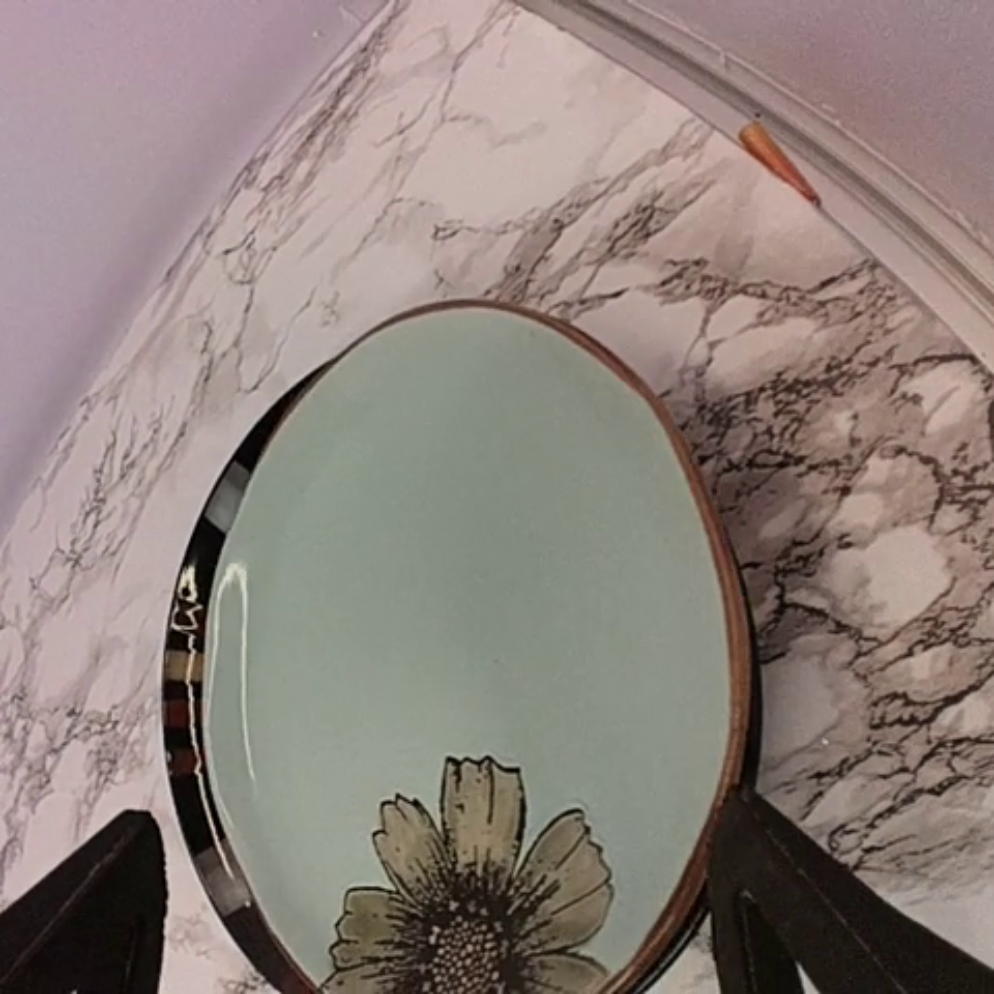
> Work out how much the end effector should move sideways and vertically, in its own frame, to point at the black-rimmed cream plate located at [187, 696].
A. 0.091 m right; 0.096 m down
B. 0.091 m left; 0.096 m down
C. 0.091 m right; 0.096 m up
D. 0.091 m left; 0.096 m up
B
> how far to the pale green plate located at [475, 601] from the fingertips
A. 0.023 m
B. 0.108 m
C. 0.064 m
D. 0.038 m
B
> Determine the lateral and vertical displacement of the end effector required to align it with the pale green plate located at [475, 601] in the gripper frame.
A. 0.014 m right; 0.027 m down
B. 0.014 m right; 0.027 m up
A
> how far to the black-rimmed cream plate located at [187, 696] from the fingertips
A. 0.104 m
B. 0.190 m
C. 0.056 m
B
